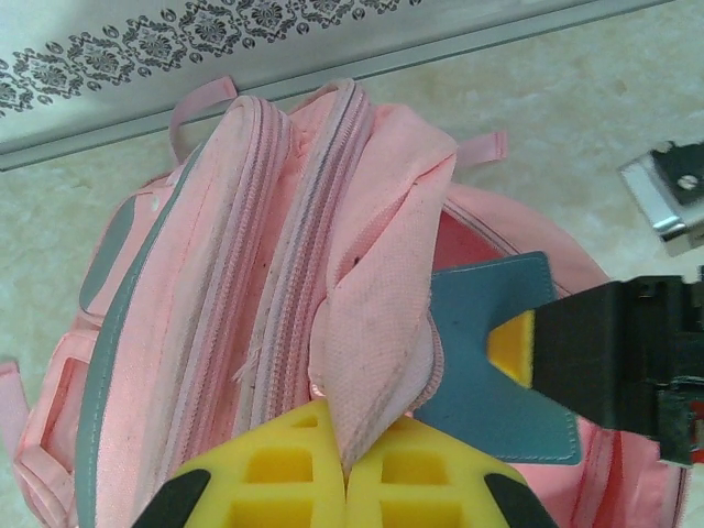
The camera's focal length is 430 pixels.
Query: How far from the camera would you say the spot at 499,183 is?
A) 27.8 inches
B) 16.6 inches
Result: B
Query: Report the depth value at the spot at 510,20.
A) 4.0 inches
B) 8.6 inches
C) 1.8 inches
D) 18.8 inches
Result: D
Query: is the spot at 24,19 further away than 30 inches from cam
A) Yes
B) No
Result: B
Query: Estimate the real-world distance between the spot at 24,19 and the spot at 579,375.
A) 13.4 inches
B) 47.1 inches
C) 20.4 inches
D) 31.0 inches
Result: C
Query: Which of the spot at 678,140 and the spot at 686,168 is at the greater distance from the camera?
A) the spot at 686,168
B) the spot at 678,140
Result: B
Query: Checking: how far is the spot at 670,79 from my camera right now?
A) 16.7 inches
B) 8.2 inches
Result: A
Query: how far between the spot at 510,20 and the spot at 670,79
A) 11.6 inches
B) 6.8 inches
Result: B
